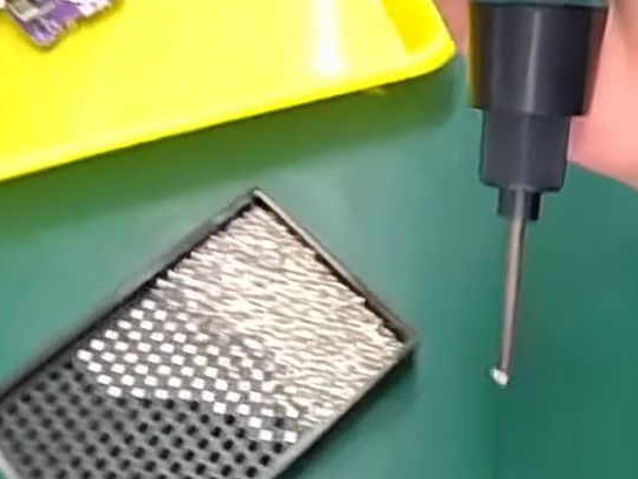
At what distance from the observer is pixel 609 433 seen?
35.8cm

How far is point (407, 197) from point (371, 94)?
46 mm

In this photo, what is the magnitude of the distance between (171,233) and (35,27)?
0.122m

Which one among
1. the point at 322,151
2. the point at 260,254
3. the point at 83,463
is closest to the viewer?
the point at 83,463

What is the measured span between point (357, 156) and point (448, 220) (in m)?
0.048

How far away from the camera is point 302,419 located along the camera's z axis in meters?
0.331

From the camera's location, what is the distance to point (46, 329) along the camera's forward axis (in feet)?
1.237

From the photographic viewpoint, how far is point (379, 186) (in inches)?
15.45

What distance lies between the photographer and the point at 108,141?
1.206 feet

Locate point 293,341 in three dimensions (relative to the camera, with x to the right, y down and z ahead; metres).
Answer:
(-0.010, 0.037, 0.343)

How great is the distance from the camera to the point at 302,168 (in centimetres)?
39.6

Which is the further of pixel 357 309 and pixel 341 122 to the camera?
pixel 341 122

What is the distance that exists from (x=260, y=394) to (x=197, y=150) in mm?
107

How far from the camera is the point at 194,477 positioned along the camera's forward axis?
0.322m

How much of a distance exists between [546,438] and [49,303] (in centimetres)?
20.0

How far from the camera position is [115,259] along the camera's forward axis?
38.7cm

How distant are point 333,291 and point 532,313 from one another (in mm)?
76

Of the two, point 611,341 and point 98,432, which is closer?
point 98,432

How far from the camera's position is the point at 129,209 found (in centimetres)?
38.6

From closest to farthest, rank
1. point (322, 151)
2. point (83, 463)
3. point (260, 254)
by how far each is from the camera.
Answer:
point (83, 463), point (260, 254), point (322, 151)

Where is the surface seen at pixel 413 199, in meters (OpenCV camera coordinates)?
(0.039, -0.017, 0.389)

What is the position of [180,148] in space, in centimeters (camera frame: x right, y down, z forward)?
(-5.8, -3.8, 38.0)

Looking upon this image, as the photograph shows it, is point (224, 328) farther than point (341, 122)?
No
